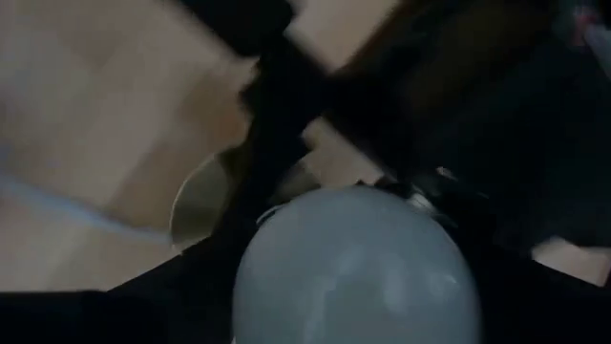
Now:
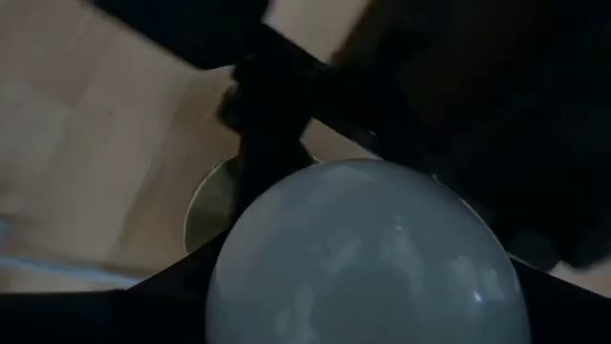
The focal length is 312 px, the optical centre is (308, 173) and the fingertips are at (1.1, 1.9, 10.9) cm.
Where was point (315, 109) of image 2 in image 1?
[323, 110]
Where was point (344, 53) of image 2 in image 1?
[360, 58]
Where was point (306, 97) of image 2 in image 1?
[317, 100]
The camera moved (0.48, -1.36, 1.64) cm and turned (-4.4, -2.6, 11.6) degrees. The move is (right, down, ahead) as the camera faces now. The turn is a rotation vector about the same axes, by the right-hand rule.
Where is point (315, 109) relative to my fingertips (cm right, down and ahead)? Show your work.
Match in image 1: (323, 110)
Lens distortion: small
Without the rotation = (323, 110) rotated by (4.4, 2.6, -11.6) degrees = (322, 81)
Shift in y = 81 - 109 = -28 px
Pixels from centre = 81 - 173 = -92 px
Depth = (focal length × move down - pixels from centre × move ahead) / shift = (312 × (-1.36) - (-92) × 1.64) / (-28) = (-424.32 - (-150.88)) / (-28) = -273.44 / (-28) = 9.8 cm
Right of the camera = (x - centre x) × depth / focal length = (315 - 308) × 9.8 / 312 = 0.2 cm
Down from the camera = (y - centre y) × depth / focal length = (109 - 173) × 9.8 / 312 = -2.0 cm
Offset = (right, down, depth) - fingertips = (0.2, -2.0, 9.8) - (1.1, 1.9, 10.9) = (-0.9, -3.9, -1.1) cm
Between the fingers? no
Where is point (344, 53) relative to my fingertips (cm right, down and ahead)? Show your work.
Match in image 1: (360, 58)
Lens distortion: small, but the shift is too small to rely on once the turn is undone
Depth ≈ 9.0 cm
Right of the camera = (x - centre x) × depth / focal length = (344 - 308) × 9.0 / 312 = 1.0 cm
Down from the camera = (y - centre y) × depth / focal length = (53 - 173) × 9.0 / 312 = -3.5 cm
Offset = (right, down, depth) - fingertips = (1.0, -3.5, 9.0) - (1.1, 1.9, 10.9) = (-0.1, -5.4, -1.9) cm
Between the fingers? no
